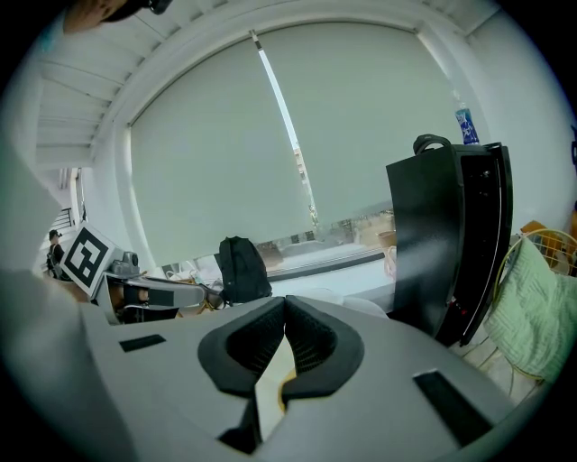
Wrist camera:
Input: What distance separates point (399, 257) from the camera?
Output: Roughly 23.2 inches.
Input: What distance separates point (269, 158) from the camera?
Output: Roughly 32.9 inches.
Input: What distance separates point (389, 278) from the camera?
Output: Roughly 28.9 inches.
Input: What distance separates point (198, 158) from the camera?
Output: Roughly 34.2 inches.
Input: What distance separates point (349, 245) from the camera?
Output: Roughly 43.7 inches.
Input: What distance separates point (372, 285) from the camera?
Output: Roughly 29.0 inches.
